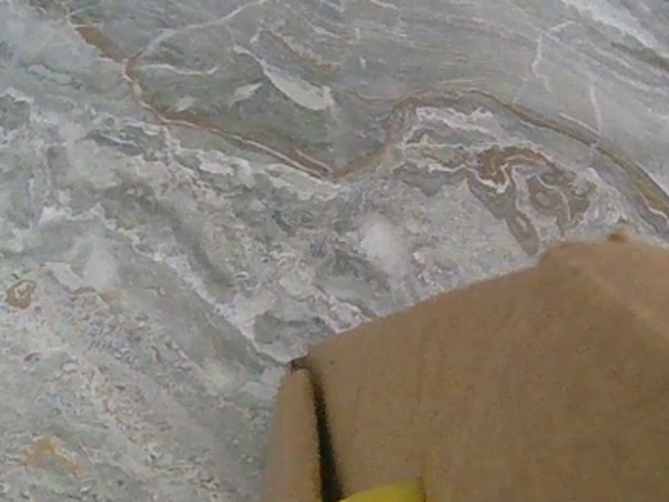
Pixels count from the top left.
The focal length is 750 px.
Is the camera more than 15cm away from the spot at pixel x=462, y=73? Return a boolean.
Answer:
true
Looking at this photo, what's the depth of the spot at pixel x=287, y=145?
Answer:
Somewhere near 26.9cm.
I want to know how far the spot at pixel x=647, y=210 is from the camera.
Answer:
That's 29.4cm.
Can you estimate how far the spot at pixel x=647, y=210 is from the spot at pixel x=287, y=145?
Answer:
Roughly 14.8cm in a straight line.
